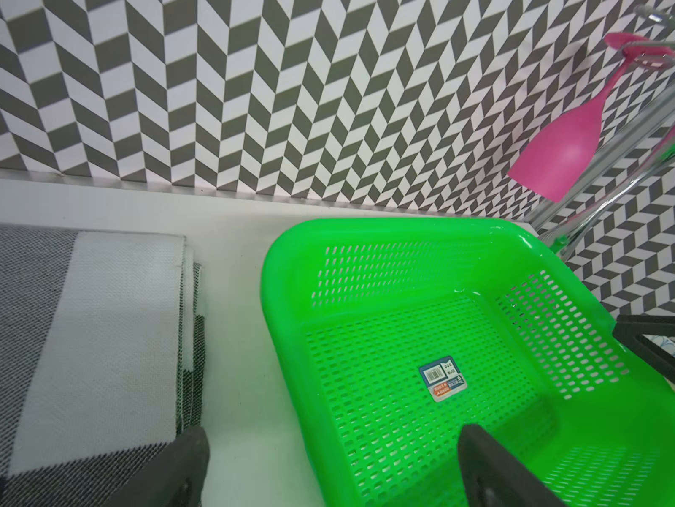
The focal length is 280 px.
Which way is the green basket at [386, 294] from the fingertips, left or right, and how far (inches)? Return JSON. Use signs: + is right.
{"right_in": 3.8}

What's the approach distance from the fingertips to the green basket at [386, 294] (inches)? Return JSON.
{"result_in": 8.8}

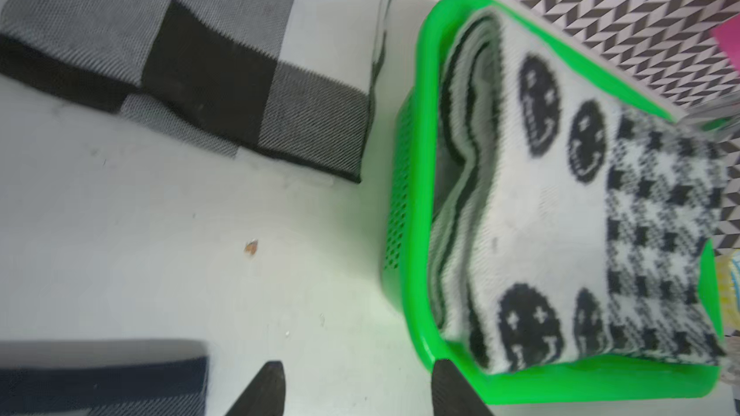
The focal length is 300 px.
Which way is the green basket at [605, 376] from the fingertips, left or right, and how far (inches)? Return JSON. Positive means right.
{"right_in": 8.6}

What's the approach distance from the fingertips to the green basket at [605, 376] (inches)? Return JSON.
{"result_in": 3.3}

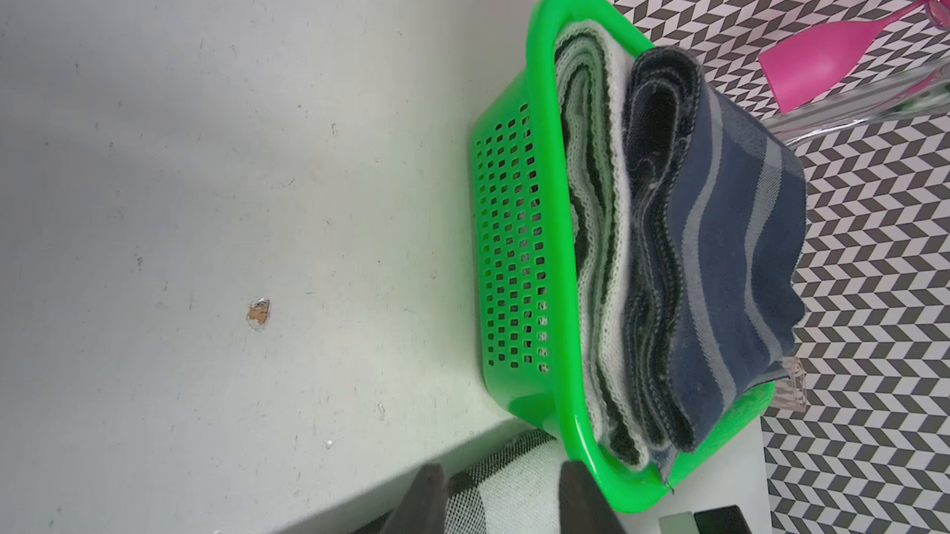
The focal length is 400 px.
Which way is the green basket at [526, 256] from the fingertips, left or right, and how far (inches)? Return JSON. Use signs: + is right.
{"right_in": 1.3}

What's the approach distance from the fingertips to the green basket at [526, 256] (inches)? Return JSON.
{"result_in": 4.8}

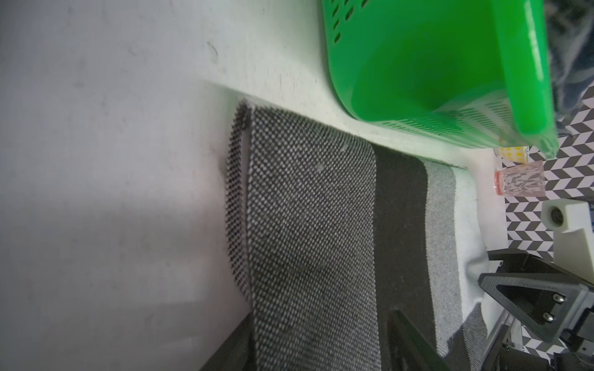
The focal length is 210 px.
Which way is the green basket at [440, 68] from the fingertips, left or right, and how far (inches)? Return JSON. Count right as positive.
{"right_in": 2.4}

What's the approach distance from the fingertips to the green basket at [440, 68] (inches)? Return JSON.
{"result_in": 1.8}

